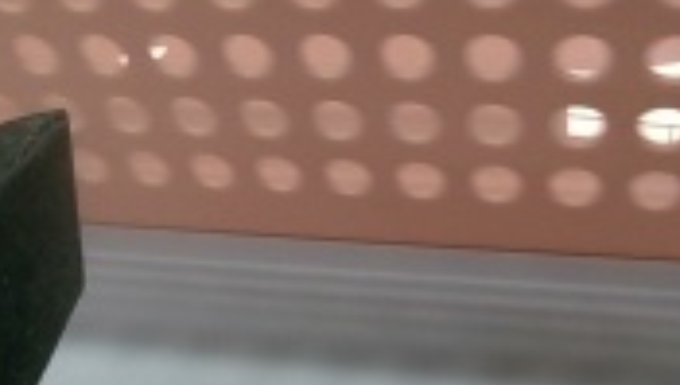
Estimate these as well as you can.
[request] Where along the depth axis is pixel (491, 17), counting from the camera in m? Reply in plain English.
[reply] Pixel (491, 17) sits about 0.14 metres away.
[request] From the camera, how far is pixel (204, 83) in m? Reply in plain English.
[reply] Roughly 0.16 metres.
[request] how far away is pixel (654, 289) from the camera in this shot
I need it in m. Reply in plain English.
[reply] Pixel (654, 289) sits about 0.17 metres away.
[request] Please tell me the depth of pixel (398, 355) as seen from the camera. I need it in m. Reply in plain English.
[reply] It's roughly 0.17 metres from the lens.
[request] Is pixel (355, 266) in excess of 0.4 metres from the lens?
[reply] no
[request] How much distance separates the camera from pixel (371, 371) in m? Reply in plain English.
[reply] Approximately 0.17 metres.
[request] Let me know the depth of pixel (130, 359). I need it in m. Reply in plain English.
[reply] 0.18 metres from the camera.
